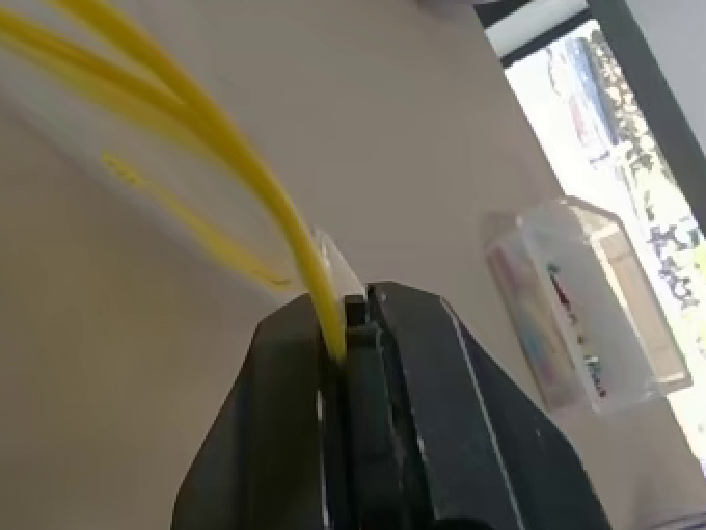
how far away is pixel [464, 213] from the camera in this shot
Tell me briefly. Somewhere near 421 mm.
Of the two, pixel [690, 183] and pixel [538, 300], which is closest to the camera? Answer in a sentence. It looks like pixel [538, 300] is nearer.
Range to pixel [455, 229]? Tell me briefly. About 401 mm.
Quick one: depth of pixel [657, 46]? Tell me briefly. Roughly 956 mm from the viewpoint.
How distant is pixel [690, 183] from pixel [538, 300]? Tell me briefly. Somewhere around 651 mm.
